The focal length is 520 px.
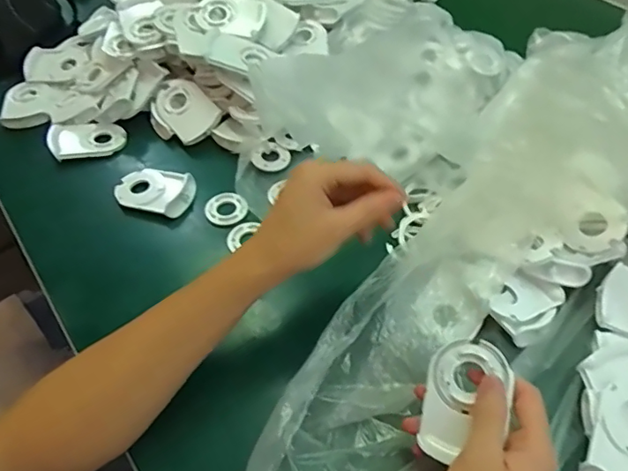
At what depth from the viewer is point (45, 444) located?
1.160ft

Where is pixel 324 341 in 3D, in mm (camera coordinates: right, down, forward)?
(8, 85, 419)

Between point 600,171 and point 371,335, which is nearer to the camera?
point 371,335

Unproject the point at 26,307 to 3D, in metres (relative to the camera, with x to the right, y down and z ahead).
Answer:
(-0.647, 0.162, 1.179)

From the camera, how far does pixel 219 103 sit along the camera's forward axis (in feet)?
2.10

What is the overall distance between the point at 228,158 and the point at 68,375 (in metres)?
0.32

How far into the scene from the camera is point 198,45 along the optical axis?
0.61 metres

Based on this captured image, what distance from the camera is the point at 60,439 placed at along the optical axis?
1.167 feet

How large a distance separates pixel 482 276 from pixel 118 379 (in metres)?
0.30

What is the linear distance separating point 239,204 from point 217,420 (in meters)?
0.22

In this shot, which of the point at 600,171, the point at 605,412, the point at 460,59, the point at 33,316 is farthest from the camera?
the point at 33,316

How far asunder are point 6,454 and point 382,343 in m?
0.28

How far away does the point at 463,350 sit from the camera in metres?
0.37

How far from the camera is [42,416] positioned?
361mm

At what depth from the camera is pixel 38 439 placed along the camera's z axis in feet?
1.16

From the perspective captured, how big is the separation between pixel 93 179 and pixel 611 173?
1.793ft

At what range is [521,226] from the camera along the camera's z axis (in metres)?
0.45

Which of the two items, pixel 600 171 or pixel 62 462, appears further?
pixel 600 171

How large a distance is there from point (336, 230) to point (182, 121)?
32.8cm

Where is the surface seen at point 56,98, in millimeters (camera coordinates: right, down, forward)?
(-333, -178, 680)

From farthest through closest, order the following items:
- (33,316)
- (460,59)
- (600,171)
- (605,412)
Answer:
(33,316) → (460,59) → (600,171) → (605,412)

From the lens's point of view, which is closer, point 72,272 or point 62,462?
point 62,462

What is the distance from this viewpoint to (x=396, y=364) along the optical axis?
1.405ft
